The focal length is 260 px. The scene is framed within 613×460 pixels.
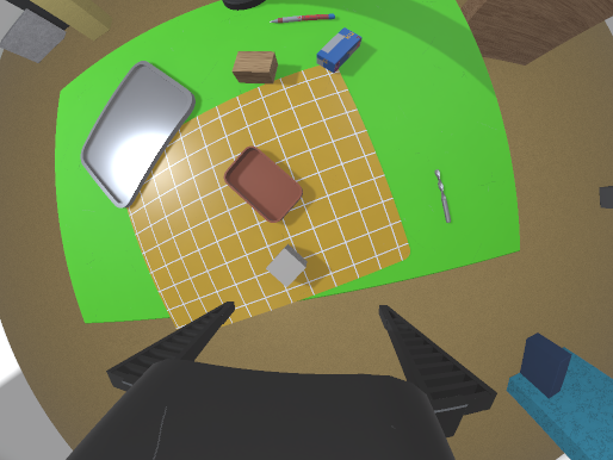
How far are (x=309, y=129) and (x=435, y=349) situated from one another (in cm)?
31.5

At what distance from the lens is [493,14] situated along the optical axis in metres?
0.66

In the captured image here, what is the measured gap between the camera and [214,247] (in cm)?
35.9

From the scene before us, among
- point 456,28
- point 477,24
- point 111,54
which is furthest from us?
point 477,24

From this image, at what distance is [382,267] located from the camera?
350 millimetres

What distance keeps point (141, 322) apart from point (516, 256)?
2.37 metres

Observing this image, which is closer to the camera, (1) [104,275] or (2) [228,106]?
(2) [228,106]

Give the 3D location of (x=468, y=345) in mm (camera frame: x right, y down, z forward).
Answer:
(986, 700, 1234)

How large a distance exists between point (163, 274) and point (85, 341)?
2025mm

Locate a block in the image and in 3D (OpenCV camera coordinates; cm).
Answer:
(255, 67), at (-7.2, -22.2, 29.7)

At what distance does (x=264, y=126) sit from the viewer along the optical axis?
1.116 feet

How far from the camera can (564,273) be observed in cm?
115.6

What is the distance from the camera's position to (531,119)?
3.563 ft

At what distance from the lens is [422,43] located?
31.5 centimetres

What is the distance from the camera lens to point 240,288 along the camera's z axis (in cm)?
36.2

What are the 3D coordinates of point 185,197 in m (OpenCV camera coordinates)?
(-0.182, -0.051, 0.354)

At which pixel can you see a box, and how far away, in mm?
(338,50), 298 mm

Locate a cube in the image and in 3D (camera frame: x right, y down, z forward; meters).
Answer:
(286,266), at (-0.025, 0.045, 0.319)

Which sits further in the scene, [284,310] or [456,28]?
[284,310]

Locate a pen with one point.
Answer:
(303, 18)

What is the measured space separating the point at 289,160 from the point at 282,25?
0.786 feet

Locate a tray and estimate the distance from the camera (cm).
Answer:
[262,185], 34.4 cm
